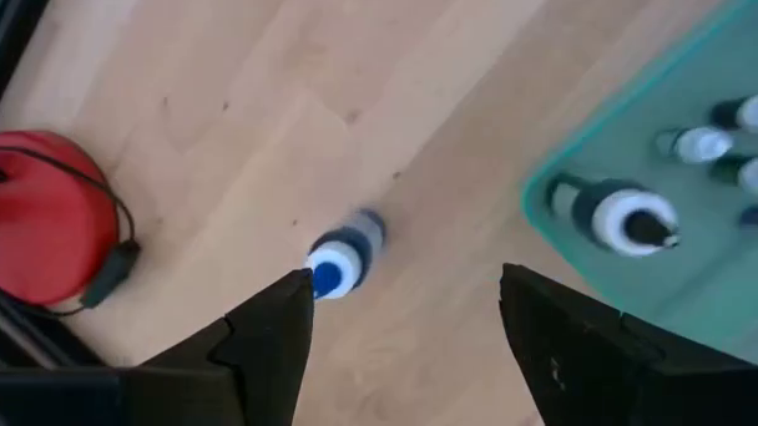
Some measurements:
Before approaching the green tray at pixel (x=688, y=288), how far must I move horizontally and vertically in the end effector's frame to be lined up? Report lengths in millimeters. 203 mm to the right; 86 mm down
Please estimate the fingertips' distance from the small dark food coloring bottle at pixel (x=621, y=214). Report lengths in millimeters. 131 mm
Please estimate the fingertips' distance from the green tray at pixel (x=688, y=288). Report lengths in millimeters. 258 mm
